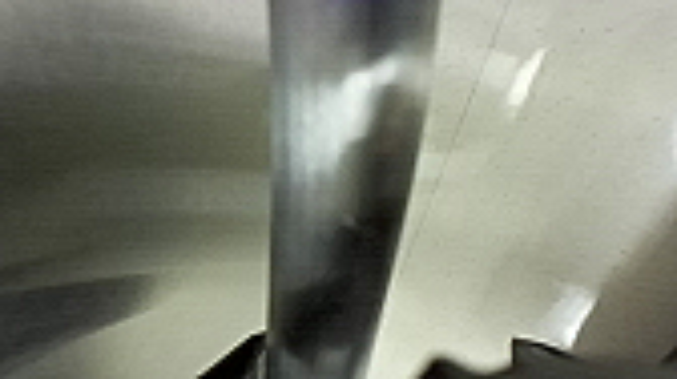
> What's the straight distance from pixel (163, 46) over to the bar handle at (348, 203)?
About 16.2 cm apart.
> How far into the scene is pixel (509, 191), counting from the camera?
Estimated at 74.6 cm.
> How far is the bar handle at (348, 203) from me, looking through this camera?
8.3 cm.
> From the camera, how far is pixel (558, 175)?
Pixel (558, 175) sits about 71.3 cm away.
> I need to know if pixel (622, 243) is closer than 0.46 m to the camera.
no
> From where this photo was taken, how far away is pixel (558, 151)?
Roughly 70.6 cm from the viewpoint.
